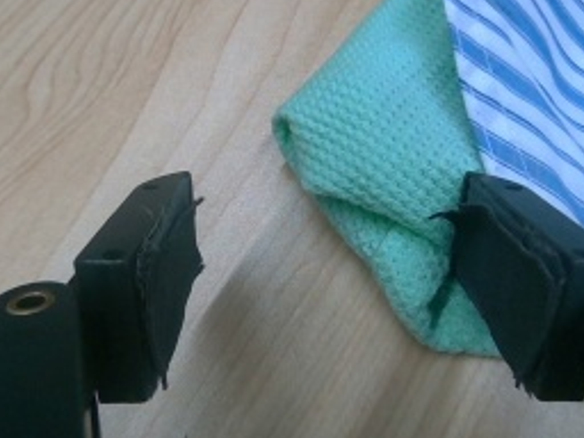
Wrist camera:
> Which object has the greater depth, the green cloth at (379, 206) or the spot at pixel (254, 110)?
That's the spot at pixel (254, 110).
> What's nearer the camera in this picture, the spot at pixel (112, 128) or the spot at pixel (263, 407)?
That would be the spot at pixel (263, 407).
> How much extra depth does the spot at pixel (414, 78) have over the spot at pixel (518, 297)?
Estimated 2.3 cm.
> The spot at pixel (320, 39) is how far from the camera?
Looks like 14.6 cm.
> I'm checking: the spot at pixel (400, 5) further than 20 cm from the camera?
nope
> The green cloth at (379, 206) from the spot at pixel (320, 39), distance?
It's about 7.3 cm.
